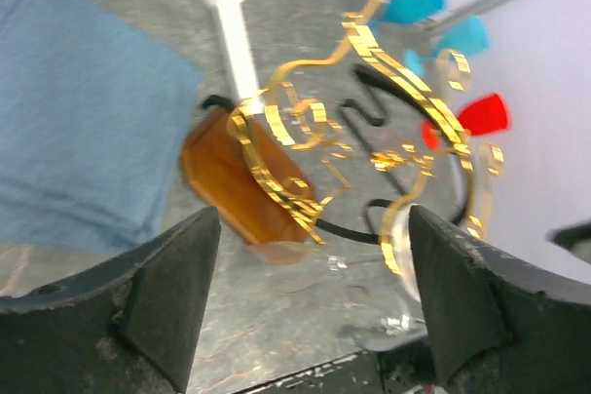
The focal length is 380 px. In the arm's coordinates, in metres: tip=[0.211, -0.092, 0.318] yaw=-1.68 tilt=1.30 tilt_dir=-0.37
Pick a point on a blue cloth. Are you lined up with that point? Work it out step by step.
Blue cloth: at (98, 97)
Going straight down, the gripper lands at: (101, 252)
Error right in the picture ≈ -0.028 m
Error up in the picture ≈ 0.153 m
Picture right, in the arm's axes = (cos(yaw), sin(yaw)) = (cos(-1.68), sin(-1.68)) = (-0.109, -0.994)
Picture up, in the arm's axes = (-sin(yaw), cos(yaw)) = (0.994, -0.109)
Move = error right · picture right + error up · picture up = -0.028 · (-0.109, -0.994) + 0.153 · (0.994, -0.109) = (0.155, 0.011) m
Goal = tip + move = (0.211, -0.092) + (0.155, 0.011) = (0.366, -0.081) m
Distance to move = √(0.155² + 0.011²) = 0.155 m
Lined up (within 0.02 m)? 0.155 ≥ 0.02, so no
